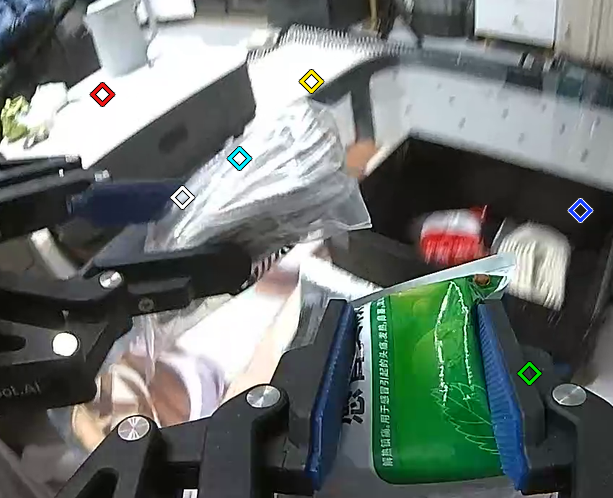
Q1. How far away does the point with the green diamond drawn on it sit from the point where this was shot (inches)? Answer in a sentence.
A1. From the lens, the point with the green diamond drawn on it is about 3.2 inches away.

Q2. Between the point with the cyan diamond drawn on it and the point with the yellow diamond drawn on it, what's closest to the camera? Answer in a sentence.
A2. Depth-wise, of the point with the cyan diamond drawn on it and the point with the yellow diamond drawn on it, the nearer is the point with the cyan diamond drawn on it.

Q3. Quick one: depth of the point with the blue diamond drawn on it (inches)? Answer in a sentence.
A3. From the look of it, the point with the blue diamond drawn on it is 10.5 inches from the camera.

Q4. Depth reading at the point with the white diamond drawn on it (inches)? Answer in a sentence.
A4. The distance from the camera to the point with the white diamond drawn on it is 6.7 inches.

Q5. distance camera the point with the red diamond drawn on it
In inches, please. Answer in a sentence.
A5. In camera coordinates, the point with the red diamond drawn on it has a depth of 41.7 inches.

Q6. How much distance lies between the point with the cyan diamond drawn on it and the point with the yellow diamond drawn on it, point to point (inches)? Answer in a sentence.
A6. Straight-line distance, the point with the cyan diamond drawn on it to the point with the yellow diamond drawn on it: 64.3 inches.

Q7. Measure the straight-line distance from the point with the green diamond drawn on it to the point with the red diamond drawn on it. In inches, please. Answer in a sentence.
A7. The distance of the point with the green diamond drawn on it from the point with the red diamond drawn on it is about 48.4 inches.

